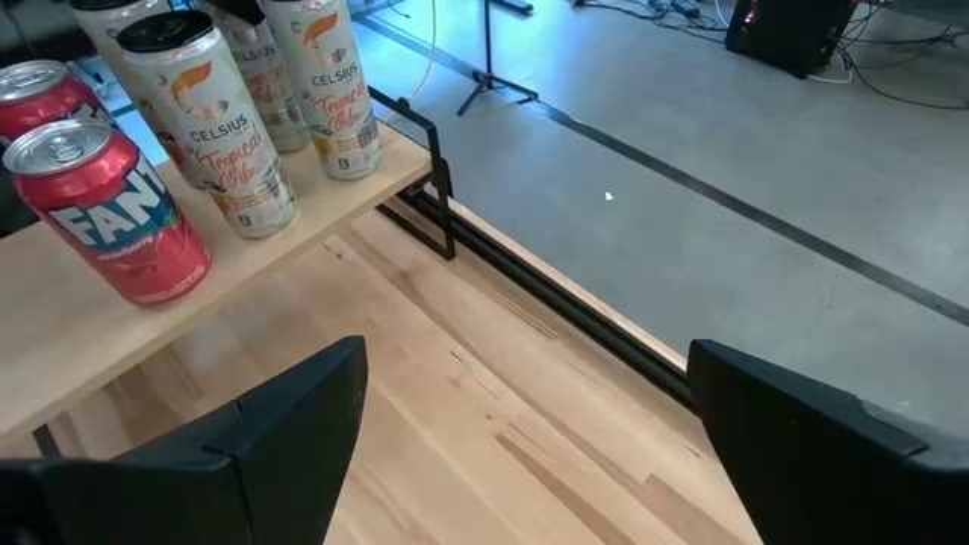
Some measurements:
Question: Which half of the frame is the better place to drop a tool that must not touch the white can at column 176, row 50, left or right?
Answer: Right.

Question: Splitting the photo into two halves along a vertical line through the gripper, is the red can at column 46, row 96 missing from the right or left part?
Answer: Right.

